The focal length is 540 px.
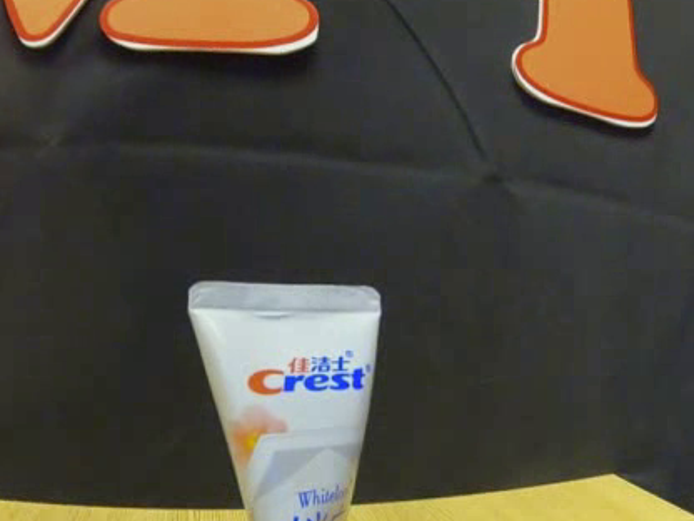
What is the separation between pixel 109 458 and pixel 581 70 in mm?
572

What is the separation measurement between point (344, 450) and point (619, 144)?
499 millimetres

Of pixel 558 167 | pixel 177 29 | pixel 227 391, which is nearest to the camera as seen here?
pixel 227 391

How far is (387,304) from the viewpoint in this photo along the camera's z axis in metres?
0.421

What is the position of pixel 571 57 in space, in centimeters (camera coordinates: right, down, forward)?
(21.0, -22.3, 44.0)

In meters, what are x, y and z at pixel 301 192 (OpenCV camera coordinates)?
(-0.033, -0.058, 0.395)

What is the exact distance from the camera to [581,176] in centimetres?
46.0

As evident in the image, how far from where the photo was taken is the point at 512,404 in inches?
18.39

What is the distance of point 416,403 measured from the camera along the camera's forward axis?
0.440m

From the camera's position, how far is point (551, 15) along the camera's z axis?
0.432m

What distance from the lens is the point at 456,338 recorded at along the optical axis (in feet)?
1.448

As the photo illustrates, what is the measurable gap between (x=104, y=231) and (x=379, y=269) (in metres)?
0.211

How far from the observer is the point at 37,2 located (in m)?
0.323

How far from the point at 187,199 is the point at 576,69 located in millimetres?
371

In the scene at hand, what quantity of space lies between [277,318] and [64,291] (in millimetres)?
331

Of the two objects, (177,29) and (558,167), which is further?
(558,167)

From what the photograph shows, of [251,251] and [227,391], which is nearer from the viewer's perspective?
[227,391]

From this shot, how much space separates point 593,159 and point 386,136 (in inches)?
8.17

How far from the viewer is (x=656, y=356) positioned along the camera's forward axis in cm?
51.3

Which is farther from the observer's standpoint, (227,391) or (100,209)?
(100,209)

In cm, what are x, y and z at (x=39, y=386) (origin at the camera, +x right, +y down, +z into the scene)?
(-23.9, 10.4, 35.4)

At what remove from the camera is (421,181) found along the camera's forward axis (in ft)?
1.374

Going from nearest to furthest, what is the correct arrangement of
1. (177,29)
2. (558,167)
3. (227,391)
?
(227,391) < (177,29) < (558,167)
